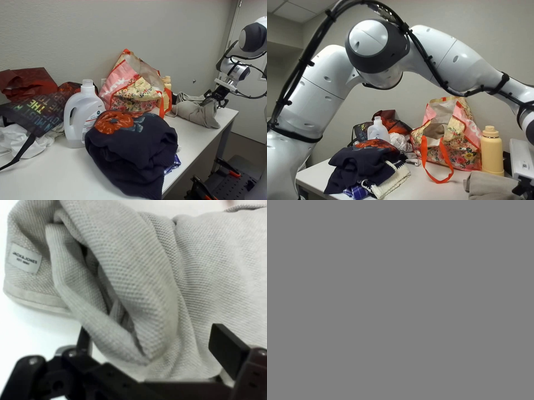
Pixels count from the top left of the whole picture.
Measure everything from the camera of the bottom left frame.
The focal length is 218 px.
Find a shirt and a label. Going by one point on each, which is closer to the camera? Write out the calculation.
Shirt: at (123, 268), depth ≈ 13.5 cm
Label: at (25, 258), depth ≈ 19.9 cm
Depths: 13.5 < 19.9
Answer: shirt
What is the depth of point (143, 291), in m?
0.135
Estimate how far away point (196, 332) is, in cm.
18.2
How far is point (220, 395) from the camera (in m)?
0.087
